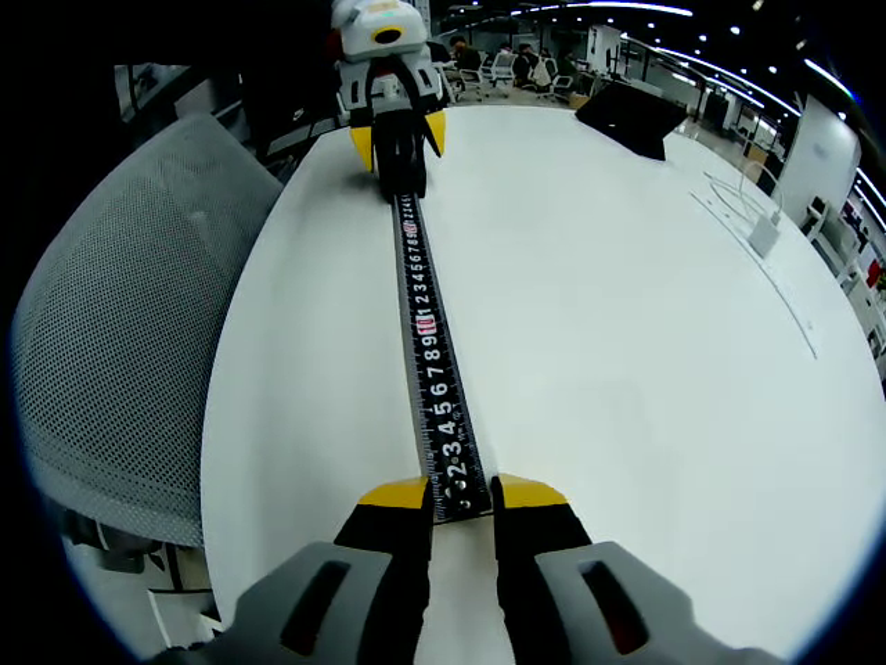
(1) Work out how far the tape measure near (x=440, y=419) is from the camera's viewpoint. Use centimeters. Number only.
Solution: 13.7
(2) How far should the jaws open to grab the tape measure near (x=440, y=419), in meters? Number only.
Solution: 0.026
